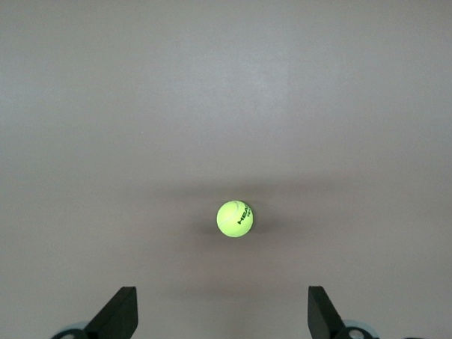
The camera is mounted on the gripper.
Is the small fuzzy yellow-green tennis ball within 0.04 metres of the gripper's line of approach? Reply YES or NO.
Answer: YES.
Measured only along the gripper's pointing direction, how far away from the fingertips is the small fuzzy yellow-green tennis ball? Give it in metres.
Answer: 0.317 metres.
